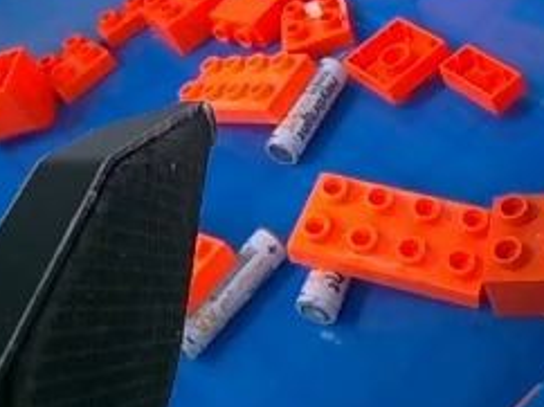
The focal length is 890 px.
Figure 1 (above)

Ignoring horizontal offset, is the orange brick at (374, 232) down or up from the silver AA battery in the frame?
down
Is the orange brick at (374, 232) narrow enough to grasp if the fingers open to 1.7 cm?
No
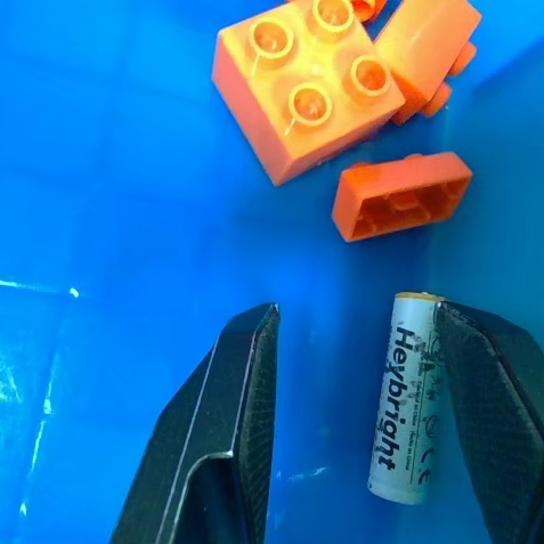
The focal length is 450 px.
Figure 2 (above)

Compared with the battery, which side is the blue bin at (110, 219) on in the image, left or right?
left
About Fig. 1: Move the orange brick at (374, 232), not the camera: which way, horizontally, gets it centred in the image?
left
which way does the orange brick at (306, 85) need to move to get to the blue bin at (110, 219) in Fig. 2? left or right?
left
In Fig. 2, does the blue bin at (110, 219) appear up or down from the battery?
up
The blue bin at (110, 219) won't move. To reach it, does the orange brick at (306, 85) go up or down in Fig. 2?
down
